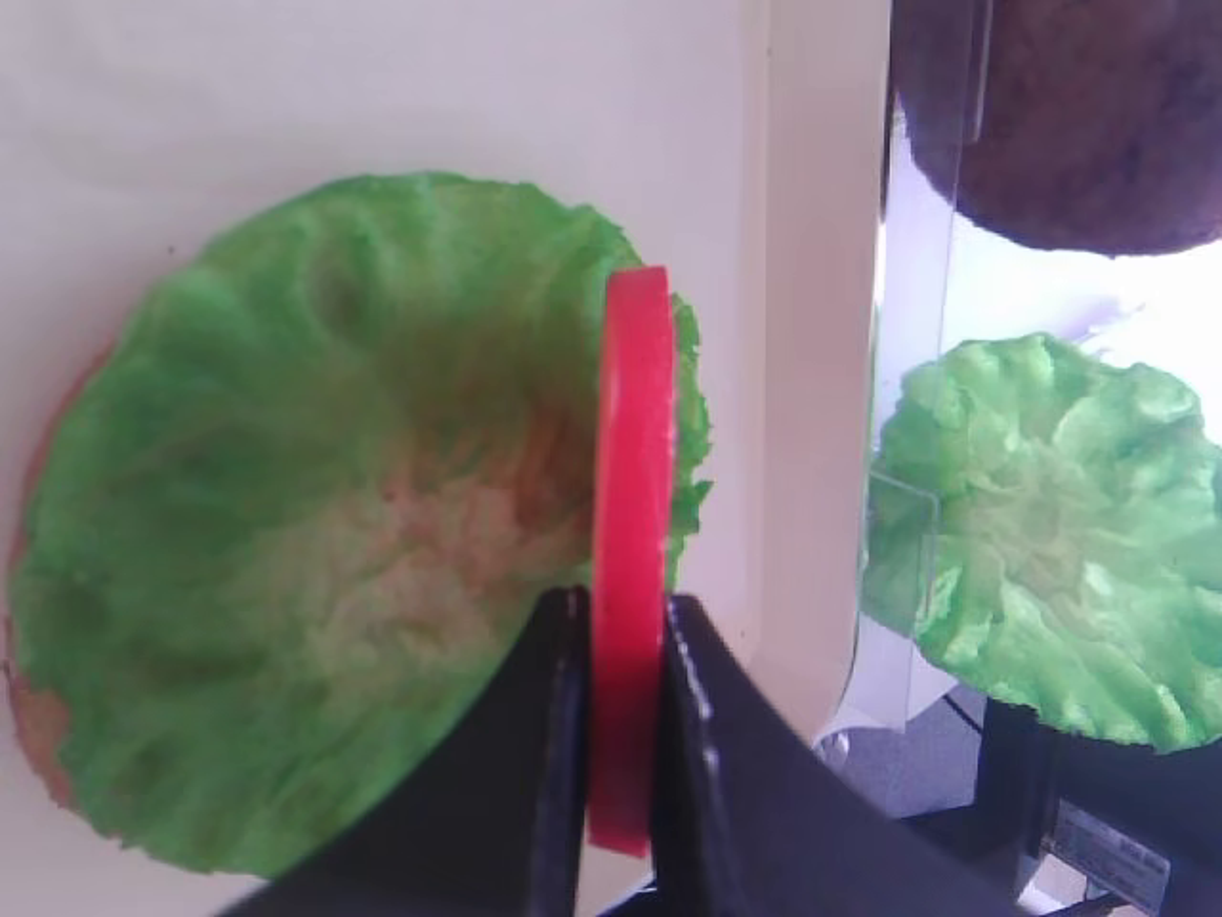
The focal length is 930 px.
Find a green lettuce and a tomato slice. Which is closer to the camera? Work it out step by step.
Green lettuce: pixel (1072, 469), depth ≈ 24.1 cm
Tomato slice: pixel (638, 335), depth ≈ 10.2 cm
Compare the depths: 10.2 < 24.1
Closer to the camera: tomato slice
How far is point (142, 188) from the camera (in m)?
0.130
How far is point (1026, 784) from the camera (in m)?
0.425
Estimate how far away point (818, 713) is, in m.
0.252
